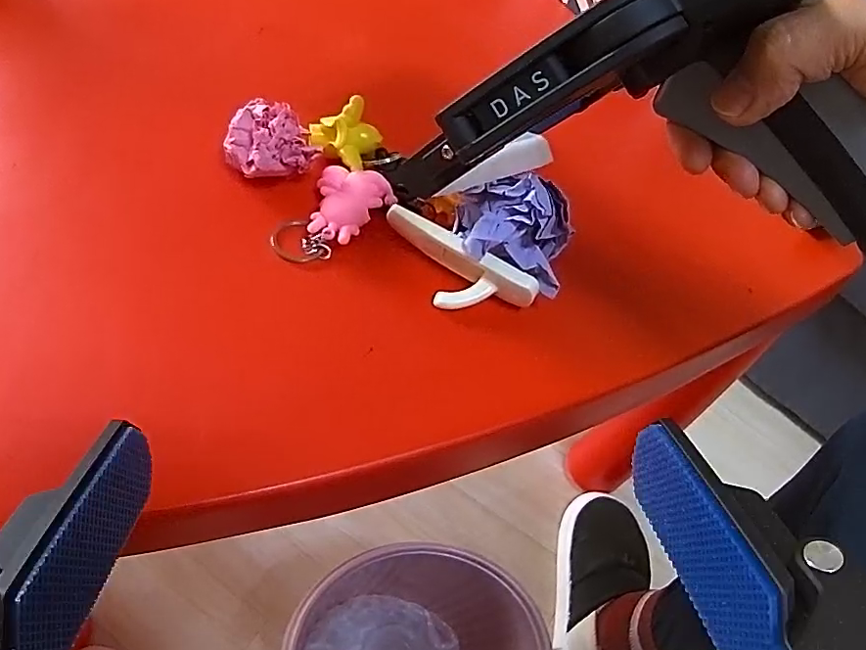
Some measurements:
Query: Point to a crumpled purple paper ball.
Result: (517, 219)
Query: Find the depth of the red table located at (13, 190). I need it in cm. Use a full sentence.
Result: The camera sees the red table located at (13, 190) at a depth of 24.1 cm.
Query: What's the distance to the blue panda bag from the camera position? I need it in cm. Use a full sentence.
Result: I can't spot any blue panda bag.
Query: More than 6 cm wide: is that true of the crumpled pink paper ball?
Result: no
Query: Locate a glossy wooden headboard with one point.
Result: I don't see the glossy wooden headboard anywhere in the frame.
